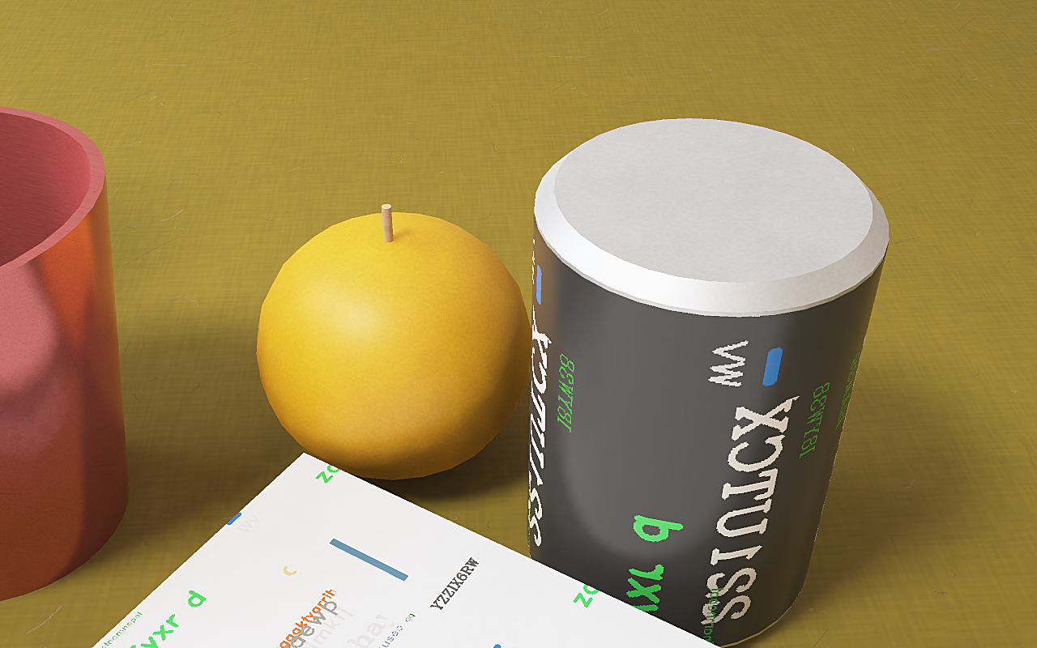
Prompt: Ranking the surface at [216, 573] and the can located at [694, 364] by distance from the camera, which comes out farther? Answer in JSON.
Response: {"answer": "surface at [216, 573]"}

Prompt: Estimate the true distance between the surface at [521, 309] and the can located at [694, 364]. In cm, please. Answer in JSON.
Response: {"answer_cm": 9.4}

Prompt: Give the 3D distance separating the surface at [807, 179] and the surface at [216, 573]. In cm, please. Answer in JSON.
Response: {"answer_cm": 15.9}

